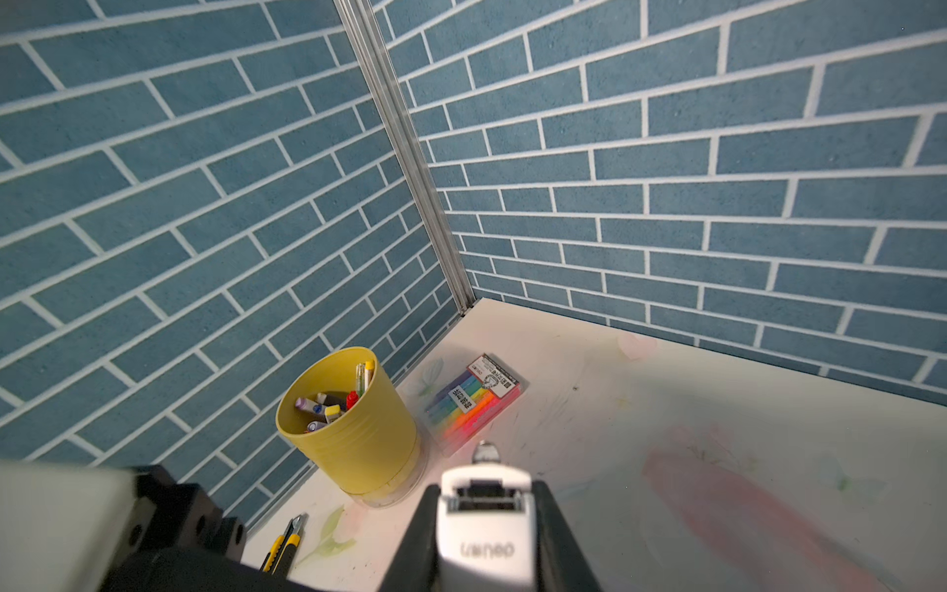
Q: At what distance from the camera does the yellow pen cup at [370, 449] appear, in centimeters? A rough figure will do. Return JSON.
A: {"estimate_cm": 36}
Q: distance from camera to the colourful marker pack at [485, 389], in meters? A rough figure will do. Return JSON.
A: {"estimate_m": 0.51}
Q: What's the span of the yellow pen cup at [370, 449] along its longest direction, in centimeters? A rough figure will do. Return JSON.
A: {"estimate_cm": 19}
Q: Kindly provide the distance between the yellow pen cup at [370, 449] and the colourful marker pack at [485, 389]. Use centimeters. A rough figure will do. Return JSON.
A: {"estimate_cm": 20}
